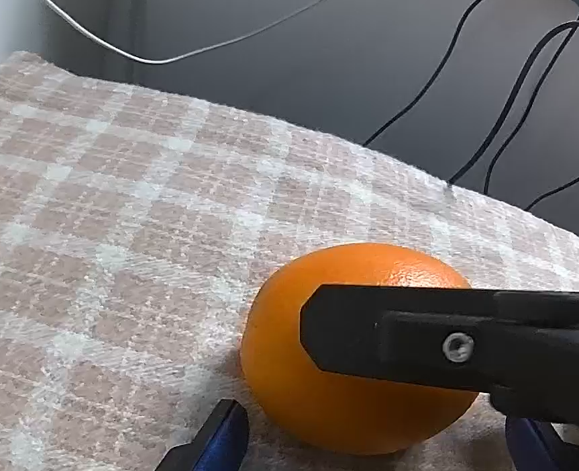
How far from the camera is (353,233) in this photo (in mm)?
190

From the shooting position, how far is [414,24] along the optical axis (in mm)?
301

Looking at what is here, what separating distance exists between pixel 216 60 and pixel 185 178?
0.206m

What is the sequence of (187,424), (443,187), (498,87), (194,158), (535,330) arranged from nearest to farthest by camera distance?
(535,330) < (187,424) < (194,158) < (443,187) < (498,87)

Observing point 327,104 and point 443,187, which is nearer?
point 443,187

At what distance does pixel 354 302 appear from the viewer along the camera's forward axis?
0.272ft

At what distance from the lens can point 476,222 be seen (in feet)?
0.750

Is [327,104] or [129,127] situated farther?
[327,104]

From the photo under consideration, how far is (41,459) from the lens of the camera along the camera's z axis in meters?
0.093

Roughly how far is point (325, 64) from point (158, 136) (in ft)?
0.624

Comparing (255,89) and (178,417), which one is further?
(255,89)

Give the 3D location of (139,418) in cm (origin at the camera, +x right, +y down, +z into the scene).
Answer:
(-4.8, 5.2, 11.1)

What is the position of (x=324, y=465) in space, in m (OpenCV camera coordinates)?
(0.009, 0.072, 0.117)

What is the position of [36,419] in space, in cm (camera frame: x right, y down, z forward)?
(-8.1, 5.0, 10.0)

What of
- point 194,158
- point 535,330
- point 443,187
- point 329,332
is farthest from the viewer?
point 443,187

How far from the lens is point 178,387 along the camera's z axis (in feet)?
0.399

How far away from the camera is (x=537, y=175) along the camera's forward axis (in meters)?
0.373

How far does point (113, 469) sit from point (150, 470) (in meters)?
0.012

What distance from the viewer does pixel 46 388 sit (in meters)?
0.108

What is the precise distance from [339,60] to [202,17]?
0.127 meters

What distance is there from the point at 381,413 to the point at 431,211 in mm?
153

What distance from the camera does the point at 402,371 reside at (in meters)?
0.072

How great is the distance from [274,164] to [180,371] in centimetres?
11.6
